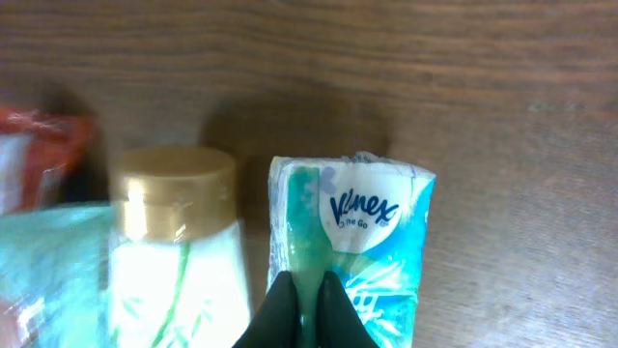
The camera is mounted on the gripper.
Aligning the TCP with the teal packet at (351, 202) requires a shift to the right.
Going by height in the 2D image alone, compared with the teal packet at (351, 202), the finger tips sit lower.
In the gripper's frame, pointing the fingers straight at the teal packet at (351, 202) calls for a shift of 1.3 cm to the right and 2.7 cm up.
